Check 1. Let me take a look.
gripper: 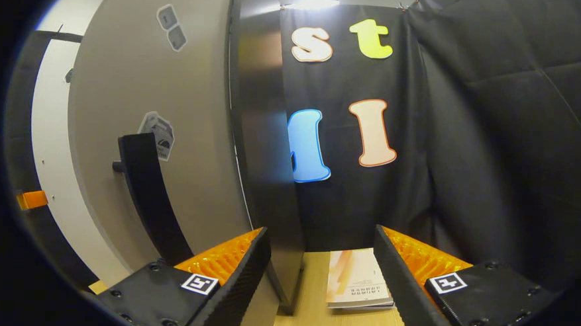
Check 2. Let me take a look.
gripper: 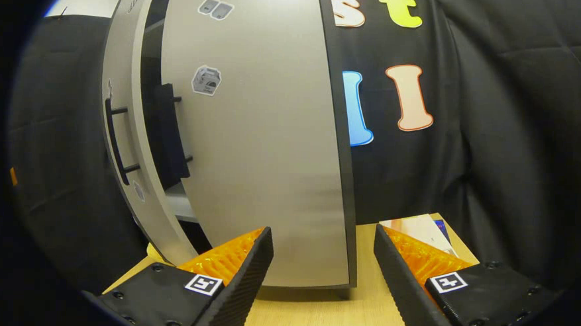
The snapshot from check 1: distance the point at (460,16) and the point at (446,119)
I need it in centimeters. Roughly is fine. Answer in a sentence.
The distance from the point at (460,16) to the point at (446,119) is 50 centimeters.
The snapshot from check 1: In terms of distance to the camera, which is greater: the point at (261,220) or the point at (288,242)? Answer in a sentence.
Between the point at (261,220) and the point at (288,242), the greater distance from the camera belongs to the point at (288,242).
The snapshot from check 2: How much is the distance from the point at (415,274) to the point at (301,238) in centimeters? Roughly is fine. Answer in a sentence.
Measured point to point, the point at (415,274) and the point at (301,238) are 26 centimeters apart.
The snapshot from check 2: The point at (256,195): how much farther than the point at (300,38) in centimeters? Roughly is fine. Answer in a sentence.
The range offset of the point at (256,195) beyond the point at (300,38) is 8 centimeters.
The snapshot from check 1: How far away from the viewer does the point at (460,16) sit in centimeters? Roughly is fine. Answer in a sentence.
From the lens, the point at (460,16) is about 40 centimeters away.
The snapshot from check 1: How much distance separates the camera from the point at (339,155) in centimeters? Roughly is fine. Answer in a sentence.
Judging by eye, the point at (339,155) is 84 centimeters from the camera.
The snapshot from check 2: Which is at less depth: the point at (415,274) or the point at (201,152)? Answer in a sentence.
In the depth comparison of the point at (415,274) and the point at (201,152), the closer one is the point at (415,274).
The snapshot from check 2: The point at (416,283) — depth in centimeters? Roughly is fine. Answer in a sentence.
The distance from the camera to the point at (416,283) is 7 centimeters.
